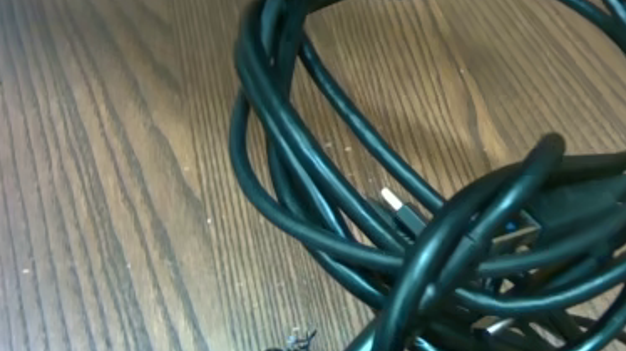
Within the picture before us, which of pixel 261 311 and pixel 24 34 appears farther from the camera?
pixel 24 34

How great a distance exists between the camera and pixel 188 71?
0.32 meters

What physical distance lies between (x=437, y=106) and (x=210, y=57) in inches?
5.33

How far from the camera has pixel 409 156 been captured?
290mm

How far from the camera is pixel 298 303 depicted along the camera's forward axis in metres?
0.25

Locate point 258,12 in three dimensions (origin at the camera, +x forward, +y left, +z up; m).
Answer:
(0.141, 0.013, 0.042)

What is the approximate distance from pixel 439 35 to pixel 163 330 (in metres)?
0.23

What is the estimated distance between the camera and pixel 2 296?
0.856ft

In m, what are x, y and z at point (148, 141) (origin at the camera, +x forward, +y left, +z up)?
(0.300, 0.085, 0.018)

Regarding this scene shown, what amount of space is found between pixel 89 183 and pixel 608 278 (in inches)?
9.99

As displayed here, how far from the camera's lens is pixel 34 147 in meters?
0.30

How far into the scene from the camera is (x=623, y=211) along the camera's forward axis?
4.12 inches

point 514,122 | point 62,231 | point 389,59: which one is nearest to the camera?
point 62,231

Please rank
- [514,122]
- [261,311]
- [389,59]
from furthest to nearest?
1. [389,59]
2. [514,122]
3. [261,311]

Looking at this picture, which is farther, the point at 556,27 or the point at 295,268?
the point at 556,27

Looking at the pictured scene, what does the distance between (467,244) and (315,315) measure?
0.17m

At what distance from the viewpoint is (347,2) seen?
1.142ft

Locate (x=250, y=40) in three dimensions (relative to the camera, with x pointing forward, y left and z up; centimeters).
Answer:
(13.1, 1.4, 3.2)

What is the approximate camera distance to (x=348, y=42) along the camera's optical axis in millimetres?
331

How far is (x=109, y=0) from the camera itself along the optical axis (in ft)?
1.16

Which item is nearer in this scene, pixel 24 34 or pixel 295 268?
pixel 295 268

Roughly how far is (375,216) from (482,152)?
0.20 m

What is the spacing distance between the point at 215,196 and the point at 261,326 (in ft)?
0.23
